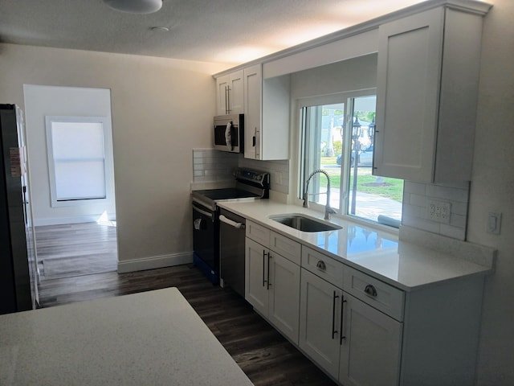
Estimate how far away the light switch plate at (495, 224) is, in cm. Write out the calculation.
Endpoints: (495, 212), (493, 234)
Real size ≈ 11.7 cm
Apparent size = √((495 − 493)² + (234 − 212)²) = 22 px
Focal length ≈ 390 px
Depth = focal length × real size ÷ apparent size = 390 × 11.7 ÷ 22 = 207.4 cm
